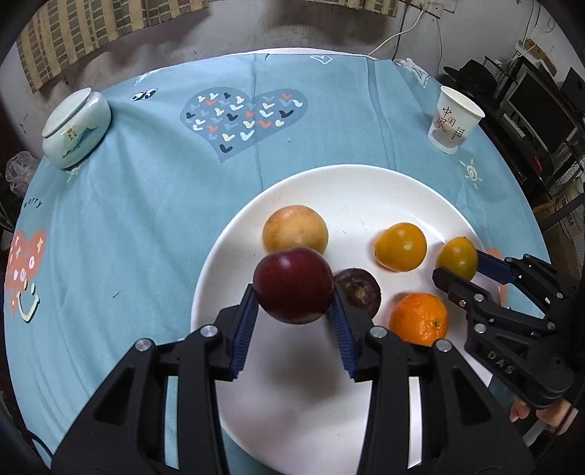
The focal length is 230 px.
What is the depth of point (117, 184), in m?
0.198
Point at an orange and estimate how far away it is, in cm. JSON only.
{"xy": [419, 319], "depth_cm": 12.1}
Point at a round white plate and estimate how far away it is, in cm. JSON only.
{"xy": [293, 409], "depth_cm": 12.1}
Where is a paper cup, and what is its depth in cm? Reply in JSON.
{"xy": [457, 116], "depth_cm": 20.0}
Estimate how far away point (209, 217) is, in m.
0.188
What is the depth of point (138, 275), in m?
0.159
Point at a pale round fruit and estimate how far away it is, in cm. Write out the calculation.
Position in the image: (293, 226)
Opposite edges: (263, 228), (327, 230)
Size in pixels = sqrt((327 - 263)**2 + (230 - 228)**2) = 64 px
Physical size ~ 4.4 cm
Distance from the camera = focal length * physical size / size in pixels = 230 * 4.4 / 64 = 15.8 cm
